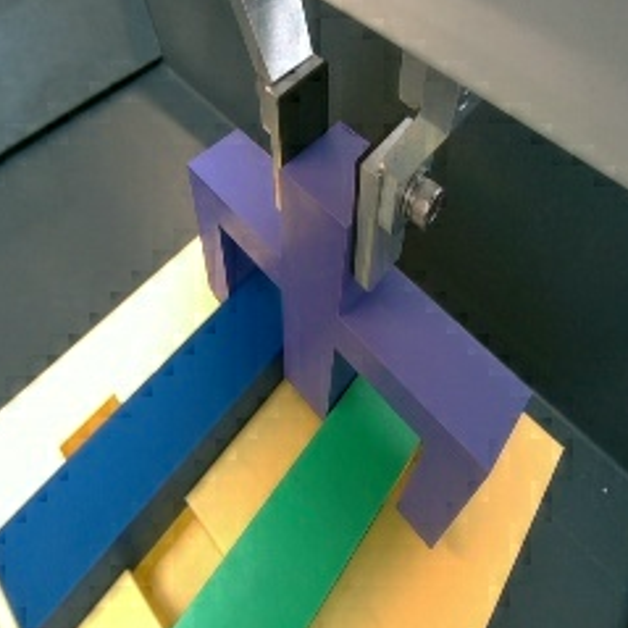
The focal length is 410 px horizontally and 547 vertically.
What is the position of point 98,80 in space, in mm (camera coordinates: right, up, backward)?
(-219, 179, -413)

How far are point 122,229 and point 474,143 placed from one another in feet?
0.916

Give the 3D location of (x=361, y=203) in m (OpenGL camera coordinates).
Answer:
(0.013, 0.023, -0.116)

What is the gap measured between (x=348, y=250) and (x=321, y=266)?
0.57 inches

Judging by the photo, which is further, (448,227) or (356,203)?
(448,227)

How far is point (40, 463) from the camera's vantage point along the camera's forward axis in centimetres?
20.3

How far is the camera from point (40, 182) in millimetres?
363

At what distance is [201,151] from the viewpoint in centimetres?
39.2

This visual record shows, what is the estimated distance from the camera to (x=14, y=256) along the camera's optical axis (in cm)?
32.6

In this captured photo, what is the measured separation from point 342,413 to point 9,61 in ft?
1.325

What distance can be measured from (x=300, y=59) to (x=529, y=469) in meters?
0.189

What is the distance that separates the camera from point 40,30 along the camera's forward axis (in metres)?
0.387

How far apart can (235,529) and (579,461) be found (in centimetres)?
23.1

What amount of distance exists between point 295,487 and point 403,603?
0.064 m

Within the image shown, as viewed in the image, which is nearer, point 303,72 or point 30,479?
point 303,72

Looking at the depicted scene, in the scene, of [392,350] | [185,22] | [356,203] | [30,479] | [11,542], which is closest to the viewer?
[356,203]

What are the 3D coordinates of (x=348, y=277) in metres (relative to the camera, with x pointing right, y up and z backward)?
(0.011, 0.009, -0.136)

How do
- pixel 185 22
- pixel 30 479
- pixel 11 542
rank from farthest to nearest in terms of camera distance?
pixel 185 22 > pixel 30 479 > pixel 11 542

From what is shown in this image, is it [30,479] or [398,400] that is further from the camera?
[30,479]

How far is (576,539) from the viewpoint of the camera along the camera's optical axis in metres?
0.253

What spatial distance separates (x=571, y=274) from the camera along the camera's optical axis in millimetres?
254

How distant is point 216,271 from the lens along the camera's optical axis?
220 mm

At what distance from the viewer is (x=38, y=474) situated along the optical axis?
0.659ft
